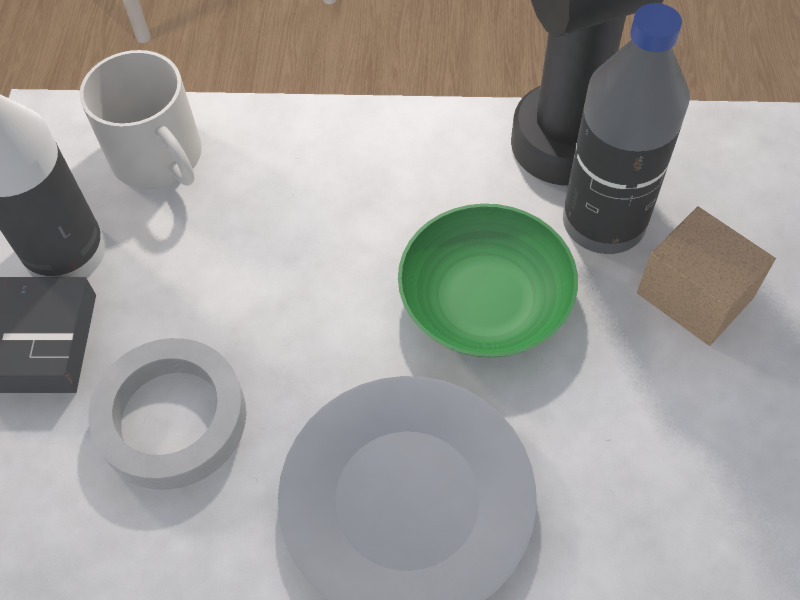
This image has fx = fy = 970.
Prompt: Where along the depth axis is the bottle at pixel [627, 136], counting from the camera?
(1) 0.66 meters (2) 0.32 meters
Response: (1)

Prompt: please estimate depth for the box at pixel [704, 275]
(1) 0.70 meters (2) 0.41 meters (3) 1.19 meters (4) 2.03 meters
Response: (1)

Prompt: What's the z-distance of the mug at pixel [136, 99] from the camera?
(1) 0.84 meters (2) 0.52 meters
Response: (1)

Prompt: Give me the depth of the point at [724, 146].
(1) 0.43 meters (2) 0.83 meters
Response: (2)

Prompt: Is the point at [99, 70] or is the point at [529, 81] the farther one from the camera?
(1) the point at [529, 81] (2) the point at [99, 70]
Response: (1)

